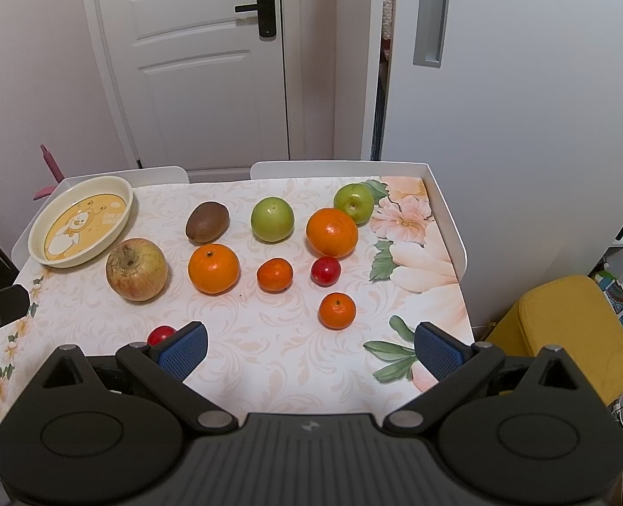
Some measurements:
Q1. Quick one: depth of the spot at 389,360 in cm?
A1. 30.0 centimeters.

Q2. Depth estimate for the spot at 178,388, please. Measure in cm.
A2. 6.7 centimeters.

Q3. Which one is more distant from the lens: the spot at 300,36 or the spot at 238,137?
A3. The spot at 238,137.

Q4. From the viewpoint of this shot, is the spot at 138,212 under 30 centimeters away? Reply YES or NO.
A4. NO.

